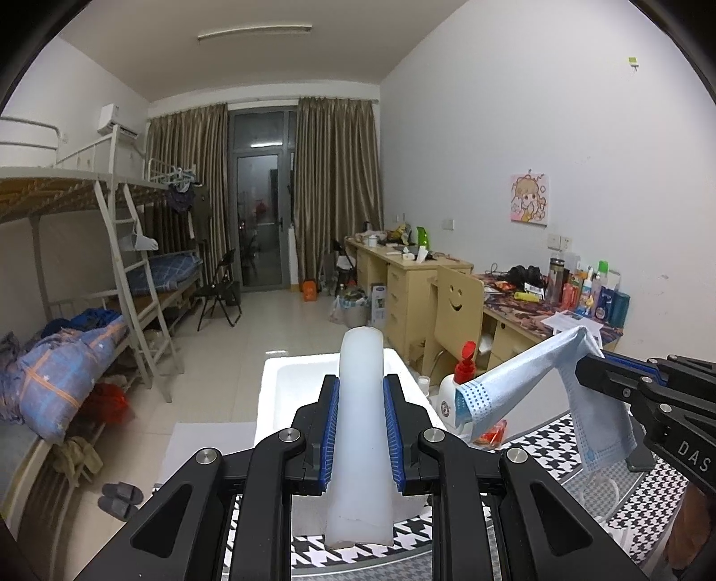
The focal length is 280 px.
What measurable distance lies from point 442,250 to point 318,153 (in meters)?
2.165

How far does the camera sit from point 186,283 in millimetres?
2618

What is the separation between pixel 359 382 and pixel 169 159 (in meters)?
4.101

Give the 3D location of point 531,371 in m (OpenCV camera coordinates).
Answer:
(0.087, 0.031, 0.118)

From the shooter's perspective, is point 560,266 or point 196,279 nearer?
point 560,266

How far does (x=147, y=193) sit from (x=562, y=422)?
3.125 metres

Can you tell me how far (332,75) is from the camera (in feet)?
8.837

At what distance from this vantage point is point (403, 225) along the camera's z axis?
9.214ft

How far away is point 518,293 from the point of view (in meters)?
1.099

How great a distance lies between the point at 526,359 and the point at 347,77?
4207 mm

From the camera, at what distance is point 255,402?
1.566 meters

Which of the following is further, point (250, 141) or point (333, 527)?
point (250, 141)

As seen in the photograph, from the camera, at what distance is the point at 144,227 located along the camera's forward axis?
2.752m

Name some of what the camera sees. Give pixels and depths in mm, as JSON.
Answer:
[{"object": "white foam tube", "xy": [360, 429], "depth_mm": 96}]

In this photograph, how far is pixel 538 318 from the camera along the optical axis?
0.892m

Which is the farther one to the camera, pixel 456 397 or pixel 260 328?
pixel 260 328

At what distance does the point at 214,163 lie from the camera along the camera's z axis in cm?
281.4

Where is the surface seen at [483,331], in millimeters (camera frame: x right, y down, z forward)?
(545, 90, 1137)
